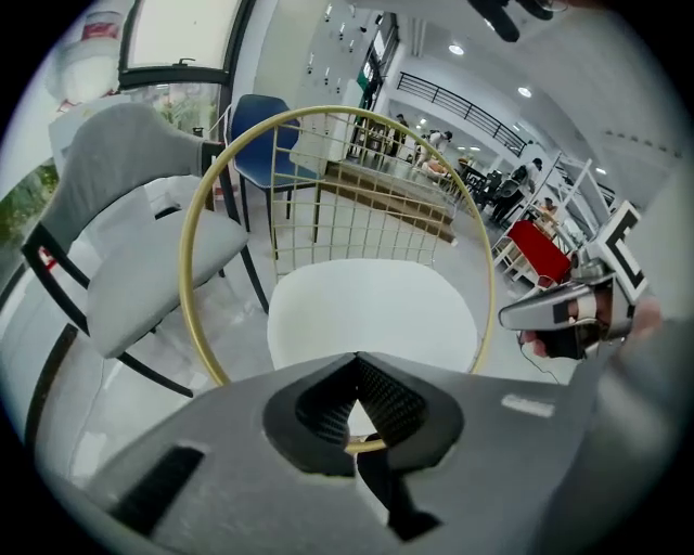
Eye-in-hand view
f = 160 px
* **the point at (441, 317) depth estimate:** 12.1 inches.
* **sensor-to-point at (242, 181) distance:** 28.7 inches.
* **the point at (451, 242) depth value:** 67.9 inches.
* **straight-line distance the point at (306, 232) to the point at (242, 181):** 20.6 inches.
